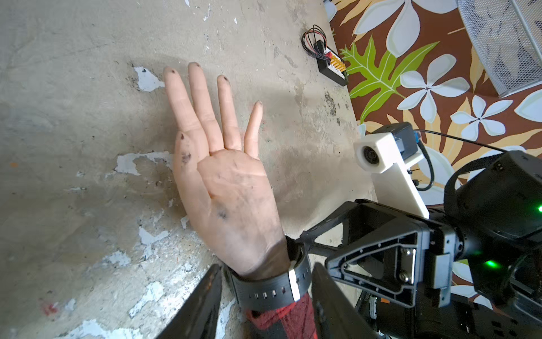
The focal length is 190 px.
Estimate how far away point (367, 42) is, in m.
0.587
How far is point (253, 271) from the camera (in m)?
0.150
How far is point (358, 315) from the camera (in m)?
0.064
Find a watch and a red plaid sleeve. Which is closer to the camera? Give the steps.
Watch: pixel (266, 294), depth ≈ 14.6 cm
Red plaid sleeve: pixel (288, 323), depth ≈ 16.8 cm
Depths: 14.6 < 16.8
Answer: watch
